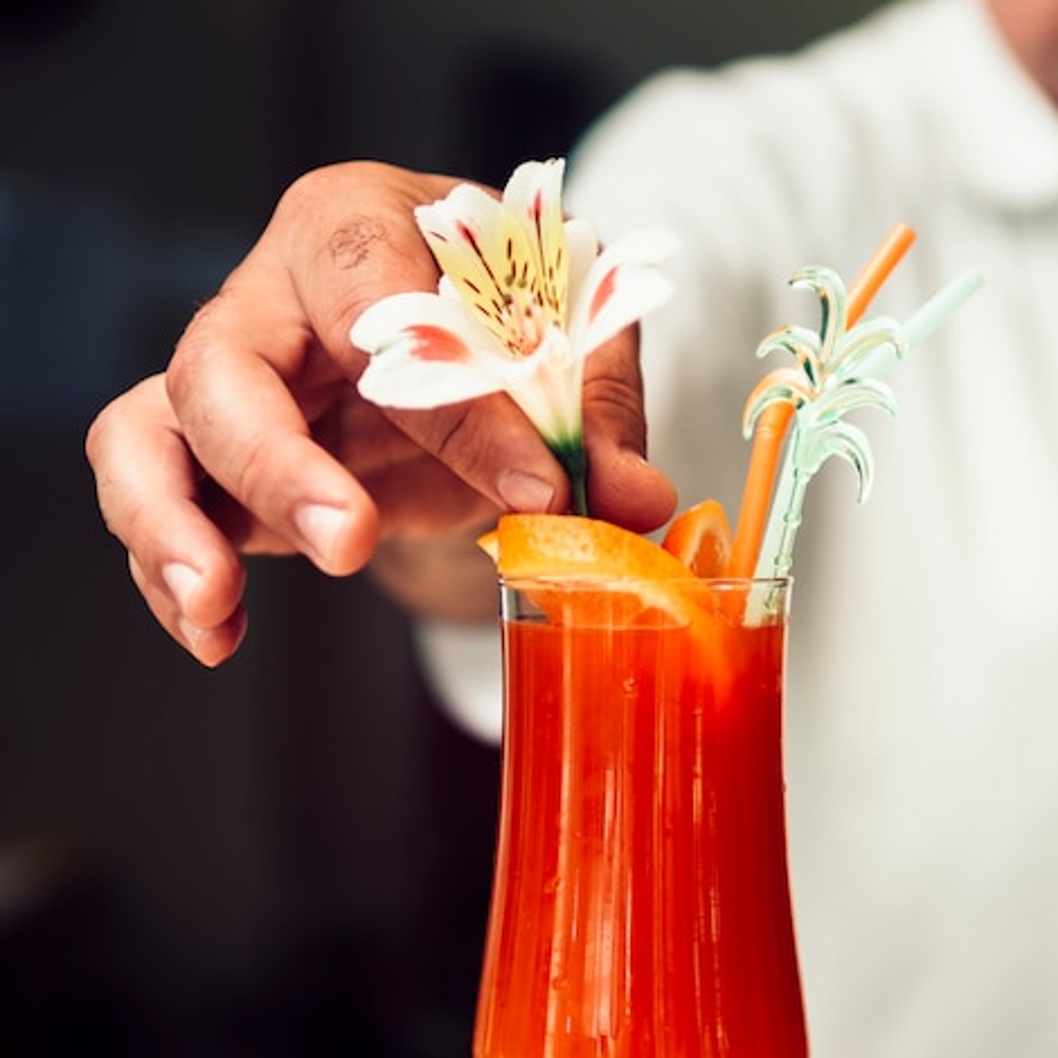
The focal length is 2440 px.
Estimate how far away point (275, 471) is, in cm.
52.8
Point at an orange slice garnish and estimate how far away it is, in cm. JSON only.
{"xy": [597, 570], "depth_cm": 52.8}
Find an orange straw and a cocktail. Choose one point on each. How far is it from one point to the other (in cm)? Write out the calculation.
Orange straw: at (784, 415), depth ≈ 55.7 cm
Cocktail: at (638, 649), depth ≈ 54.5 cm
Gap in the image plane ≈ 6.2 cm
Depth gap = 55.7 - 54.5 = 1.2 cm
Total distance = √(gap in the image plane² + depth gap²) = √(6.2² + 1.2²) = 6.3 cm
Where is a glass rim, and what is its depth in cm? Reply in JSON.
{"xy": [640, 581], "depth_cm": 53.1}
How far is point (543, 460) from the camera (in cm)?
54.9
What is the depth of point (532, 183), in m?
0.530
